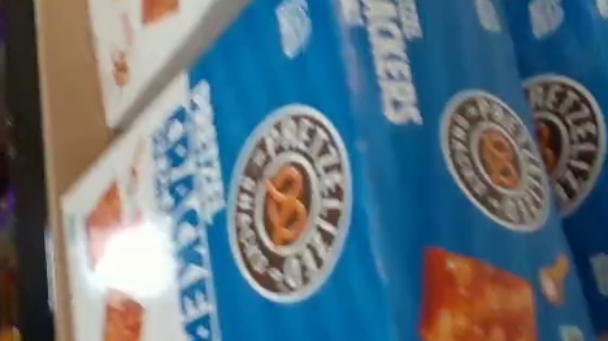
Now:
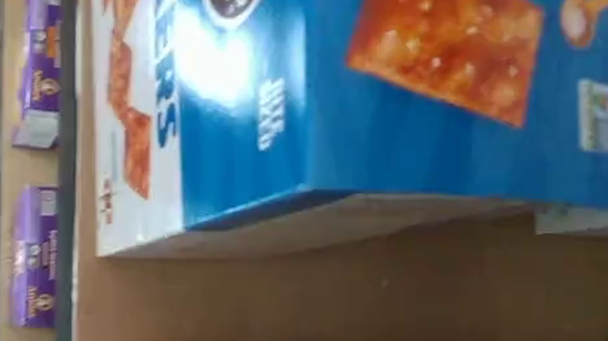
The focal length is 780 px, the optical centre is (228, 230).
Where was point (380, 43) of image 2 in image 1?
[440, 322]
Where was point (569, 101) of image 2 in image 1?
out of view
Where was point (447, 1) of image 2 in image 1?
[475, 287]
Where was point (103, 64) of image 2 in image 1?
[92, 313]
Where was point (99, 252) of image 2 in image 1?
out of view
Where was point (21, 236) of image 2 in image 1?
out of view
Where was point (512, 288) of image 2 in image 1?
out of view
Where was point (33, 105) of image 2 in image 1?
out of view
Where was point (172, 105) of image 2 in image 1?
out of view
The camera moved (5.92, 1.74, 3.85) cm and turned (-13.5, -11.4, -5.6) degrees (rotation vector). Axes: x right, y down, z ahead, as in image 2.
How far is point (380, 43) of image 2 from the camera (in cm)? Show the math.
Same point in image 1: (440, 322)
Lens distortion: small
With the camera's turn undone = (440, 322) rotated by (13.5, 11.4, 5.6) degrees = (616, 167)
Shift in x = 616 − 380 = 236 px
Pixels from centre = 616 − 228 = 388 px
Depth = (focal length × move right − pixels from centre × move ahead) ÷ shift = (780 × 5.92 − 388 × 3.85) ÷ 236 = (4617.6 − 1493.8) ÷ 236 = 3123.8 ÷ 236 = 13.2 cm
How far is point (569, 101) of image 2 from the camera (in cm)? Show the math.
Same point in image 1: out of view, so can't triangulate
Estimated depth ≈ 14.3 cm
